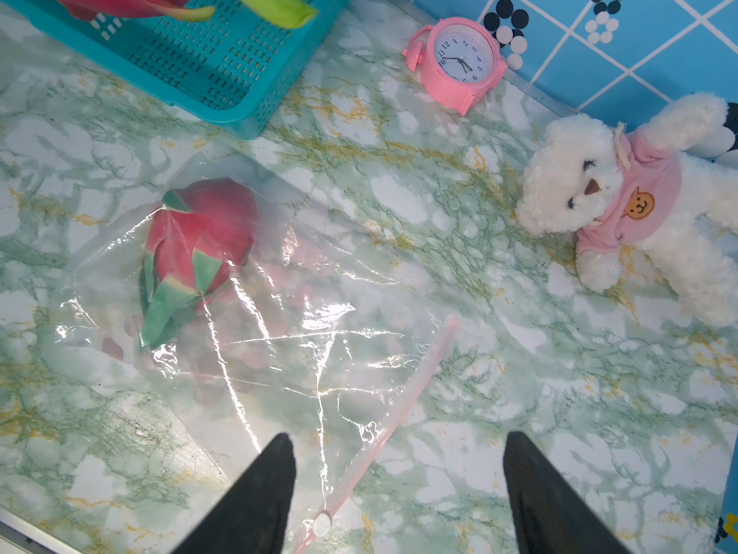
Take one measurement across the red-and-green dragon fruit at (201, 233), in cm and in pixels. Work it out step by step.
Real size ≈ 15.4 cm
Edges: (180, 327), (214, 179)
Size in the image = √((214 − 180)² + (327 − 179)²) = 152 px
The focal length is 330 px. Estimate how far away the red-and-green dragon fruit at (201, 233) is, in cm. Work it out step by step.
Depth = focal length × real size / size in the image = 330 × 15.4 / 152 = 33.4 cm
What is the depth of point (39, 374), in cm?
32.5
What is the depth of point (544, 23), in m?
0.44
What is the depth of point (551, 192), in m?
0.40
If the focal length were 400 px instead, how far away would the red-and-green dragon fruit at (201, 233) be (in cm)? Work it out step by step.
Depth = focal length × real size / size in the image = 400 × 15.4 / 152 = 40.5 cm
